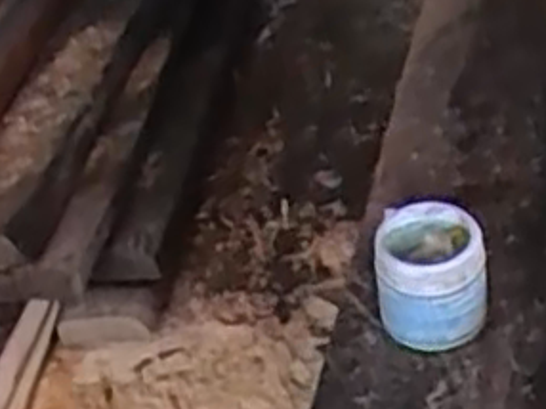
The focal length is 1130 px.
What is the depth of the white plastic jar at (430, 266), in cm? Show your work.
Endpoints: (430, 200), (430, 352)
Physical size ~ 9.9 cm
Apparent size = 352 - 200 = 152 px
Distance from the camera = focal length * physical size / apparent size = 1130 * 9.9 / 152 = 73.6 cm
